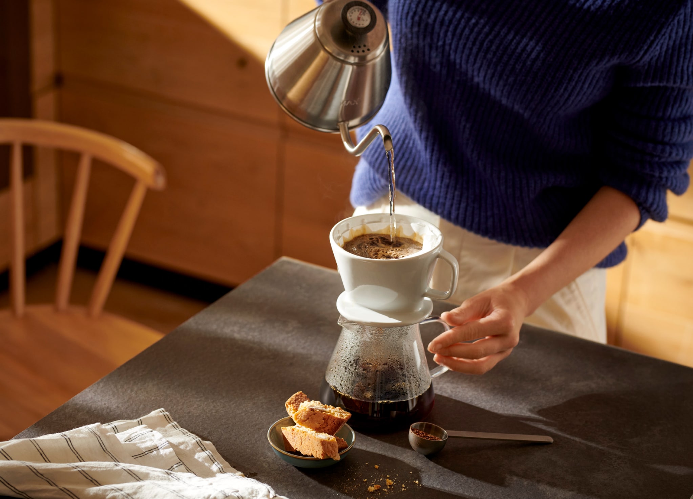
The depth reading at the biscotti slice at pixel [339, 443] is 4.1 ft.
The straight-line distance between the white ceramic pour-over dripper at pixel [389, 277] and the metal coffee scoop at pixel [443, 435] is 0.7 ft.
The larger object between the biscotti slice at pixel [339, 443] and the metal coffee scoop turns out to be the metal coffee scoop.
